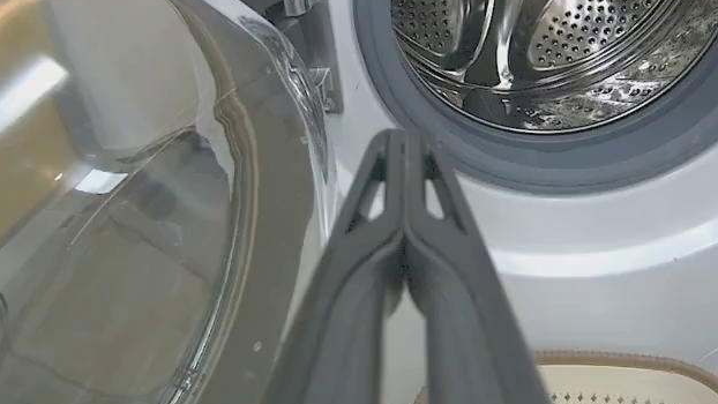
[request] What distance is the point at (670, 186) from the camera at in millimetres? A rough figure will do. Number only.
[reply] 471
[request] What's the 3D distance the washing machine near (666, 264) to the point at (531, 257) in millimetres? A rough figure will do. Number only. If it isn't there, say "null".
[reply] 121
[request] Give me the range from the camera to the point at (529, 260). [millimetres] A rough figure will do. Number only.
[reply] 534
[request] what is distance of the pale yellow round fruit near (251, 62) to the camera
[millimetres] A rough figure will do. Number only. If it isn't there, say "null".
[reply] null
